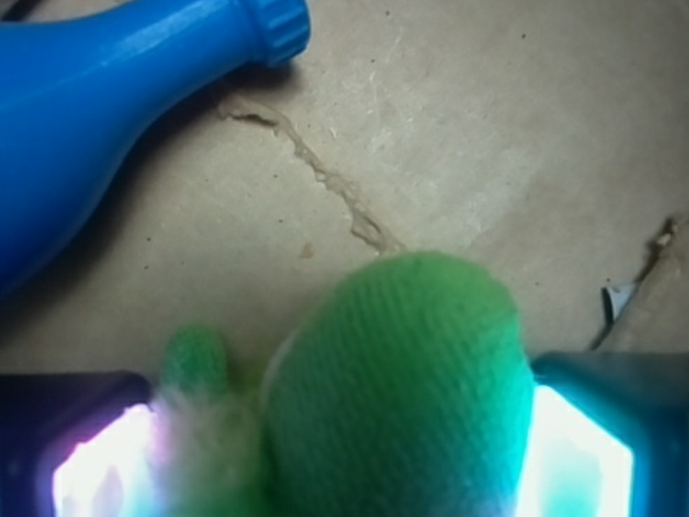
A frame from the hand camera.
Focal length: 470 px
The camera's distance to the spot at column 209, row 186 comes out to 6.9 cm.
The distance from the camera to the spot at column 484, row 176 is 7.1 cm.
Measured from the camera, the spot at column 308, row 151 is 7.0 cm away.
Taking depth into account, the spot at column 484, row 176 and the spot at column 308, row 151 are 2.7 cm apart.
